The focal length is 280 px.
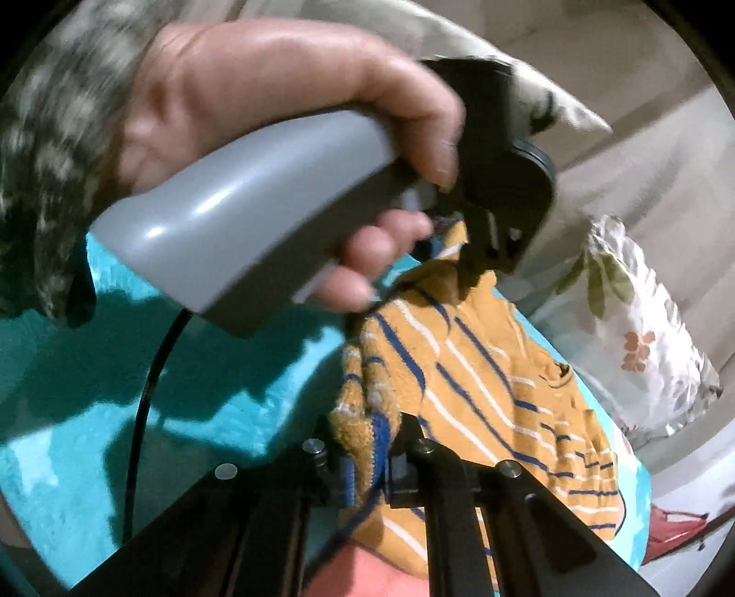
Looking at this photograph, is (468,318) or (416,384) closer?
(416,384)

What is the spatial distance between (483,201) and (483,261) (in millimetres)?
52

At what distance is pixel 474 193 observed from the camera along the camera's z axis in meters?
0.112

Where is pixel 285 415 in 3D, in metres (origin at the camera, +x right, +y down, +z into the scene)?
(-0.045, 0.058, 0.153)

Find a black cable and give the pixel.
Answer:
(143, 413)

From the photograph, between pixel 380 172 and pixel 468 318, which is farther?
pixel 468 318

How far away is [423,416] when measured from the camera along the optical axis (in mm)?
164

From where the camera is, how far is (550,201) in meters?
0.095

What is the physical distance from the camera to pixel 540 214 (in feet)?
0.339

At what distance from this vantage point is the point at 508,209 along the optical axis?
0.111 m

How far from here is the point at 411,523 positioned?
0.421 feet

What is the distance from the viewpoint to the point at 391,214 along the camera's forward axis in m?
0.086

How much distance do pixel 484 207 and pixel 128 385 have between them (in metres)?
0.211

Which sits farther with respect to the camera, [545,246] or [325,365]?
[545,246]

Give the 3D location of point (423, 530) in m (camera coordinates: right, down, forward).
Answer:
(0.035, 0.126, 0.128)

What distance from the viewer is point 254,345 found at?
0.556ft

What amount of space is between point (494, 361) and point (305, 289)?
0.190 m

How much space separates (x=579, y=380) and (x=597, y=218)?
0.246 m
